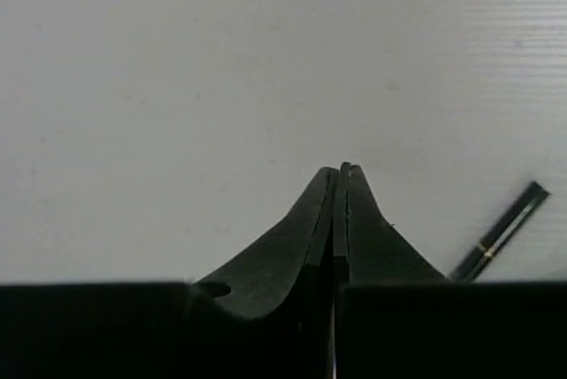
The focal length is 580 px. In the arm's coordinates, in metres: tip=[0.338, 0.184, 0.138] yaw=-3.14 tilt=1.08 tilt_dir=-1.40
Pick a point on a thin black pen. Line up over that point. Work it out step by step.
Thin black pen: pixel (506, 233)
Spot straight below the gripper: (430, 191)
Error right in the picture ≈ 0.032 m
Error up in the picture ≈ -0.018 m
Picture right, in the arm's axes = (cos(yaw), sin(yaw)) = (cos(-3.14), sin(-3.14)) = (-1.000, -0.002)
Picture up, in the arm's axes = (-sin(yaw), cos(yaw)) = (0.002, -1.000)
Move = error right × picture right + error up × picture up = 0.032 × (-1.000, -0.002) + (-0.018) × (0.002, -1.000) = (-0.032, 0.018) m
Goal = tip + move = (0.338, 0.184) + (-0.032, 0.018) = (0.306, 0.202) m
Length of the move = √((-0.032)² + 0.018²) = 0.037 m
Already lined up (within 0.02 m)? 0.037 ≥ 0.02, so no
